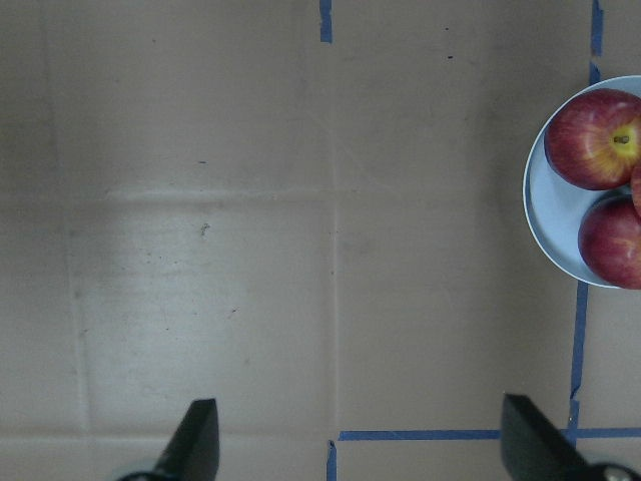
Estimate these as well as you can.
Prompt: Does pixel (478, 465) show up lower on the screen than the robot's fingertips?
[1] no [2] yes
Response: 2

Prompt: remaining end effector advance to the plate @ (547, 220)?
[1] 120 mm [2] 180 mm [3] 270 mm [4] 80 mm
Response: 3

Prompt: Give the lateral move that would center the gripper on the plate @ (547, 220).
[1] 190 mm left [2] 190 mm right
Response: 2

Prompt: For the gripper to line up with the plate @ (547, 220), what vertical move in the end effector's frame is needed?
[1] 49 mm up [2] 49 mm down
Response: 1

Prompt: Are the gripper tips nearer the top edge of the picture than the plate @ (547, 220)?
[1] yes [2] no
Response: 2

